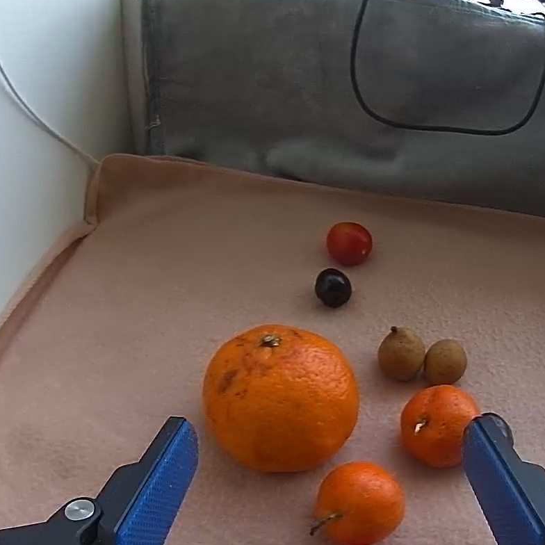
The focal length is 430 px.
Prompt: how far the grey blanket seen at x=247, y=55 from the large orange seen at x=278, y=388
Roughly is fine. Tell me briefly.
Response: Estimated: 278 mm.

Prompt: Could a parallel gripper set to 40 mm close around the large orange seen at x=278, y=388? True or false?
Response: False

